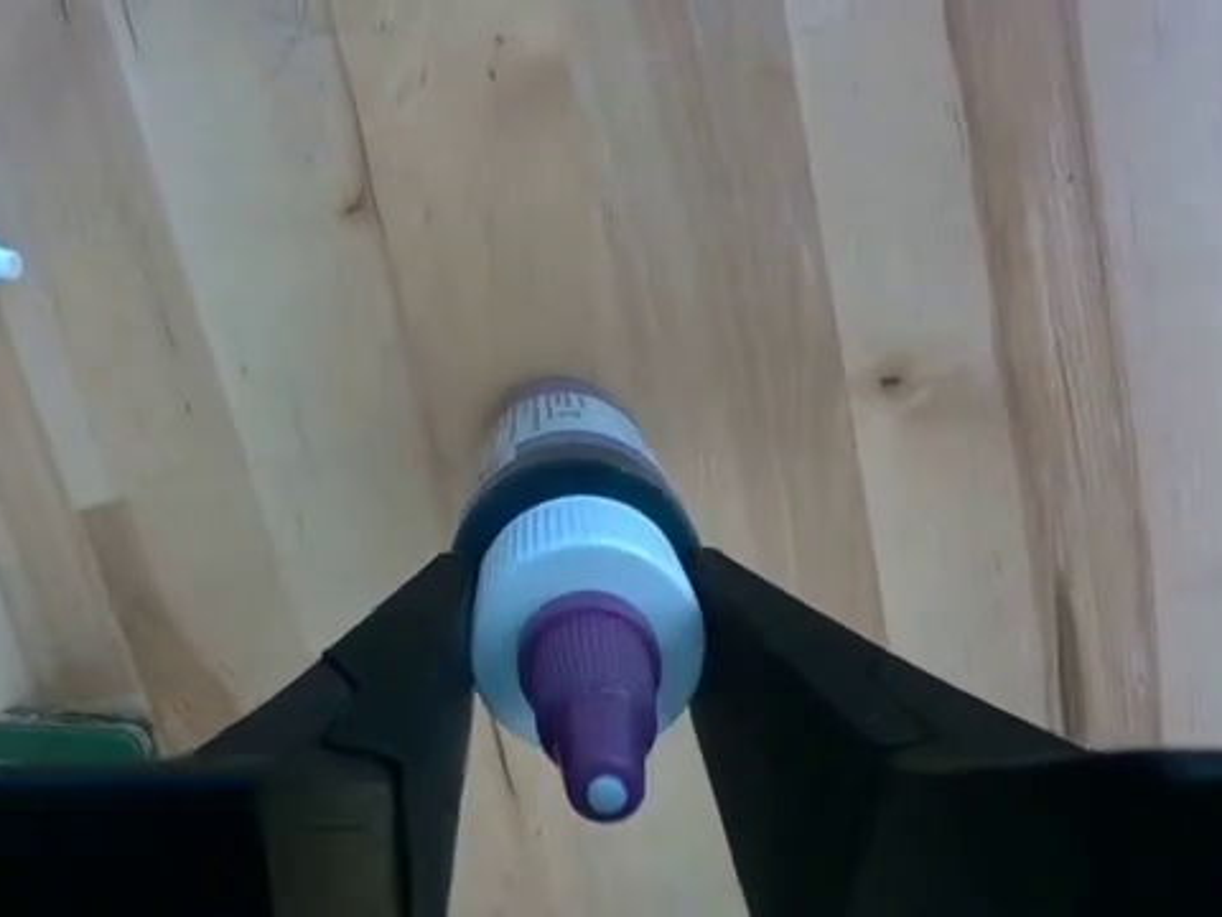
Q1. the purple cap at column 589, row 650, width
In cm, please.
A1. 1.2 centimetres

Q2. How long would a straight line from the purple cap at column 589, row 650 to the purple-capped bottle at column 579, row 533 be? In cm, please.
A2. 1.3 centimetres

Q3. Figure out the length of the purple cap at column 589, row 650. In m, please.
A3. 0.022 metres

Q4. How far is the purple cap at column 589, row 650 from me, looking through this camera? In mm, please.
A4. 81 millimetres

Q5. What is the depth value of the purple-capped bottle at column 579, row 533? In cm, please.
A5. 8.8 centimetres

